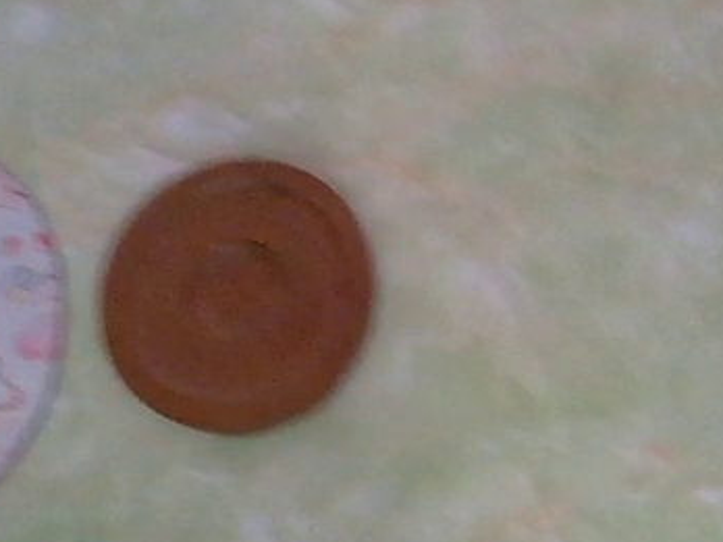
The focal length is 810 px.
Input: Suppose a fan blew on the brown coaster located at 239,273 from the side that faces the centre of the picture. Which way would it get pushed, right or left?
Output: Left
Input: Pushing the brown coaster located at 239,273 rightward: does that bring it nearer the image centre?
Output: Yes
